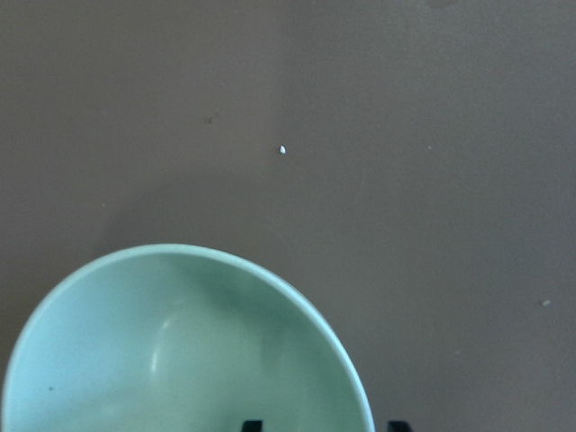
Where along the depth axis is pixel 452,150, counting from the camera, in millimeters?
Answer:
174
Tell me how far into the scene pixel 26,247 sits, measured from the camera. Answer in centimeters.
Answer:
21.0
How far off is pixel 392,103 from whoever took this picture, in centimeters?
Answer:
17.7
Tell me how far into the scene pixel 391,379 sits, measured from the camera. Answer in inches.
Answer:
7.1
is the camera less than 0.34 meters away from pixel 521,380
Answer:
Yes
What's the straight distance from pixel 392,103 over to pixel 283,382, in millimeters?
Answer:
130
